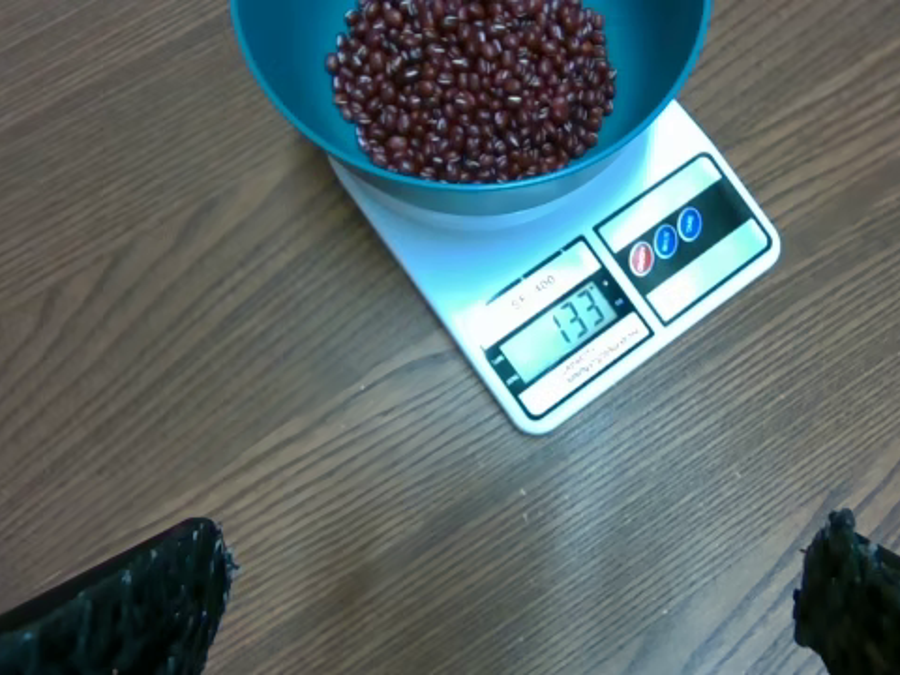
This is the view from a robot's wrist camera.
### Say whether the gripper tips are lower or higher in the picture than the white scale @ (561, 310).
lower

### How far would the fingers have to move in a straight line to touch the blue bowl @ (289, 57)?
217 mm

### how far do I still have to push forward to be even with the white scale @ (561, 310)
179 mm

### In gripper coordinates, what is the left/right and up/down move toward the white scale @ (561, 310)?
16 mm to the right and 35 mm down

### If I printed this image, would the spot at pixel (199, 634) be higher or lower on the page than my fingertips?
lower

